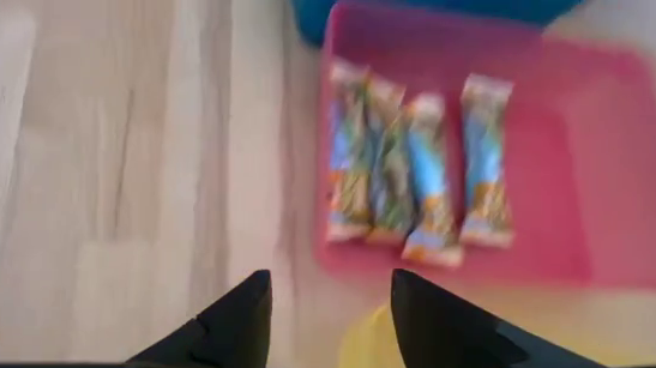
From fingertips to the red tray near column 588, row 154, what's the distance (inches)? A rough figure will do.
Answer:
12 inches.
